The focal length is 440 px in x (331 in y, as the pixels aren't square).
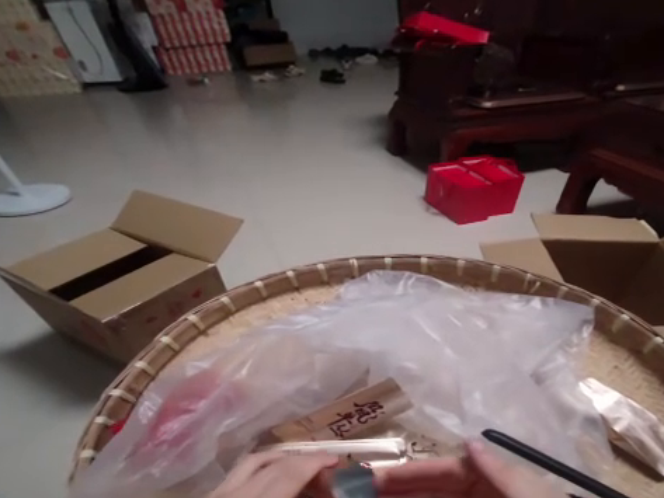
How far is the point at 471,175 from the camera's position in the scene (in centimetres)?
175.2

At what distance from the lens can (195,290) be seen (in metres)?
0.998

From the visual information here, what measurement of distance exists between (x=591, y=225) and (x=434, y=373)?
88.8cm

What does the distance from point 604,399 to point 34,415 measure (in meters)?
1.268

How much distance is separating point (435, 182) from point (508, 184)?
0.922 ft

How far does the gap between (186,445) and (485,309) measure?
45.7 centimetres

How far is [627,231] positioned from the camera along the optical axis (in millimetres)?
1079

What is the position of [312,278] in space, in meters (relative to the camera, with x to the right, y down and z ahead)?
(-0.029, 0.067, 0.717)

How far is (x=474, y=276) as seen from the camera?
0.687m

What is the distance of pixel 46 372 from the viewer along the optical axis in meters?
1.177

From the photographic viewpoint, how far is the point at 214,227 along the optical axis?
3.527 feet

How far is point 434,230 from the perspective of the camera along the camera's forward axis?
1.686m

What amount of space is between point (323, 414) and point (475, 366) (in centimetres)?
17.9

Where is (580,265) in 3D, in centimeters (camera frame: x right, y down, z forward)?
(57.6, 5.2, 98.6)

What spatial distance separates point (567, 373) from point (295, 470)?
1.145 ft

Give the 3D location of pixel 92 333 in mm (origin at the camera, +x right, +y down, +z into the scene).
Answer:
(-509, 243, 942)

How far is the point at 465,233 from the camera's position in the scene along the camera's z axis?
162.2 cm

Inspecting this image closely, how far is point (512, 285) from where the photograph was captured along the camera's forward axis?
25.82 inches
